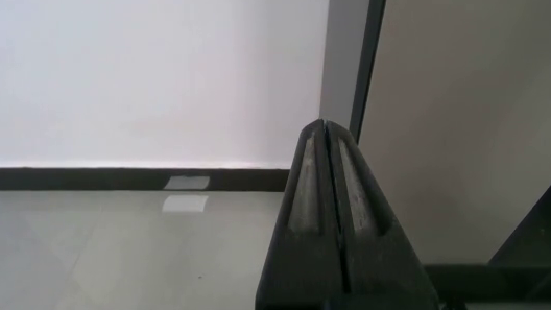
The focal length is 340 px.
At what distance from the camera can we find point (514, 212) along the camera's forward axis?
30.4 cm

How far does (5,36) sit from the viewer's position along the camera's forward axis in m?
0.419

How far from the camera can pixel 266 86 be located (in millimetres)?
457

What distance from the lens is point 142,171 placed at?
57.0 centimetres

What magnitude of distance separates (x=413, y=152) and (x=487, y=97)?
0.206 feet

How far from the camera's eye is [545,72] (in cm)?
20.1

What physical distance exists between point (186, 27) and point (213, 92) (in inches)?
3.66

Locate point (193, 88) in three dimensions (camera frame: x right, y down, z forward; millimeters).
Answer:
(-109, -90, 462)

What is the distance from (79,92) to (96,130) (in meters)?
0.070

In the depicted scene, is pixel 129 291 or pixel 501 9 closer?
pixel 501 9

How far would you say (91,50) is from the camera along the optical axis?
428mm

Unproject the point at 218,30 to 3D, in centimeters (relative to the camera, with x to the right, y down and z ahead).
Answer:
(-6.7, -14.7, 40.3)

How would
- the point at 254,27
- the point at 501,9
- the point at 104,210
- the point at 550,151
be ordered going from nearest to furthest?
the point at 501,9
the point at 550,151
the point at 254,27
the point at 104,210

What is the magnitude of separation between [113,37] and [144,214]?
0.909ft

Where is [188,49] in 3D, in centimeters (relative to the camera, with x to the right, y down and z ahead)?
(-10.6, -12.9, 42.2)

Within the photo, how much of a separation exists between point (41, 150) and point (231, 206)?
307 mm

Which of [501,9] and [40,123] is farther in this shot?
[40,123]

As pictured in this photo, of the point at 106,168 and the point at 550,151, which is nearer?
the point at 550,151

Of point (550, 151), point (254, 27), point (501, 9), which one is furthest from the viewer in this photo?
point (254, 27)

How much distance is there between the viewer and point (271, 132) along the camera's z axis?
0.514 meters

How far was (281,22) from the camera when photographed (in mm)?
394

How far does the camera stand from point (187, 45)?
418 millimetres

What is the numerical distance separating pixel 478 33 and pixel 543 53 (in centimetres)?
4.6
